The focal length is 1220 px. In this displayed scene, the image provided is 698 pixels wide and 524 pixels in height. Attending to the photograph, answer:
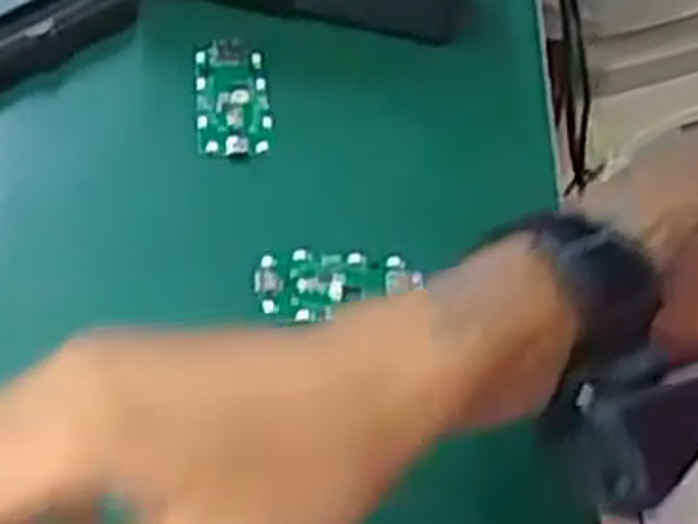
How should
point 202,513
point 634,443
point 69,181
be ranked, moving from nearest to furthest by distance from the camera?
point 202,513
point 634,443
point 69,181

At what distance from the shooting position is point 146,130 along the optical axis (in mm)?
518

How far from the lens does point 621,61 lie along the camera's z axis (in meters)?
0.96

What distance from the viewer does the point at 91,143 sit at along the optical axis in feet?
1.68

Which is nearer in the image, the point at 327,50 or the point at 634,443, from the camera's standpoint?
the point at 634,443

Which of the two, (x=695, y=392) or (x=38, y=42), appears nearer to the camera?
(x=695, y=392)

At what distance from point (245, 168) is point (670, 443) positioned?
221 millimetres

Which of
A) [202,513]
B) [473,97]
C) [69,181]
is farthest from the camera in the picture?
[473,97]

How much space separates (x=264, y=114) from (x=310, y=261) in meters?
0.08

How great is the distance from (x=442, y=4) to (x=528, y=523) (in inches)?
10.00

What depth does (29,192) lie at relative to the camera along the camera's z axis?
1.648ft

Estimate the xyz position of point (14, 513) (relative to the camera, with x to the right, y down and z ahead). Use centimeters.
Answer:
(-8.1, 6.1, 28.9)

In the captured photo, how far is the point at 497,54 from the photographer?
0.58 metres

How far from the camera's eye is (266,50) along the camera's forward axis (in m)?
0.55

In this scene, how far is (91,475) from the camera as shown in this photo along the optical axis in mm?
291

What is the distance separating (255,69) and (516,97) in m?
0.12

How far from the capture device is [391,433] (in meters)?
0.32

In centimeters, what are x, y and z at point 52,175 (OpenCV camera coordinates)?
(-12.5, -3.6, 50.5)

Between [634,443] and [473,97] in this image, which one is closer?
[634,443]

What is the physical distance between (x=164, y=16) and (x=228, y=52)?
36mm

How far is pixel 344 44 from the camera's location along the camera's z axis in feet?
1.86

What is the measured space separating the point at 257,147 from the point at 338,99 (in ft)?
0.15

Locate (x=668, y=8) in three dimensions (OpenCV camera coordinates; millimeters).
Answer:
(236, -190, 953)
